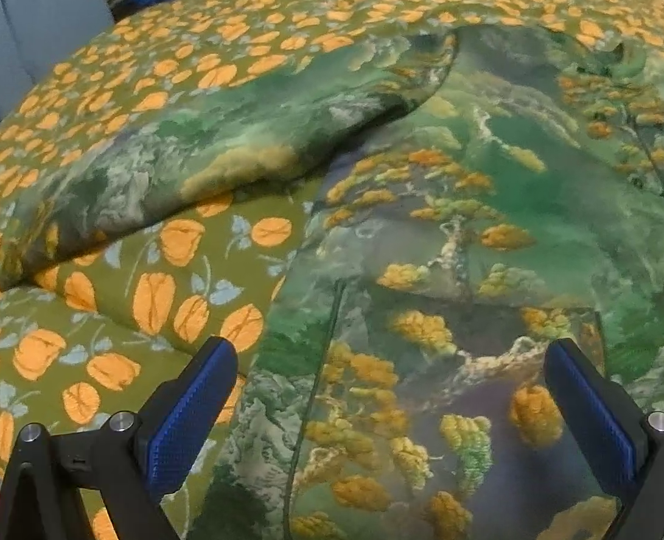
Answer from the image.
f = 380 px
How do the surface at 546,134 and the surface at 186,504 compare, which is closer to the camera?
the surface at 186,504
Depth reading at the patch pocket at 453,440?
0.138 m
Check whether the distance from the camera to the surface at 406,481 exceeds 0.3 m. Answer yes or no.
no
Which is more close to camera, the surface at 213,127 or the green quilt at 160,300?
the green quilt at 160,300
From this vantage point, how far off is the surface at 168,25?
0.685 m
Is the surface at 248,403 farther from the camera than the surface at 590,422, or is it the other way around?
the surface at 248,403
Find the real distance, not the image one, between the surface at 406,481 and the surface at 546,134.
0.263 m
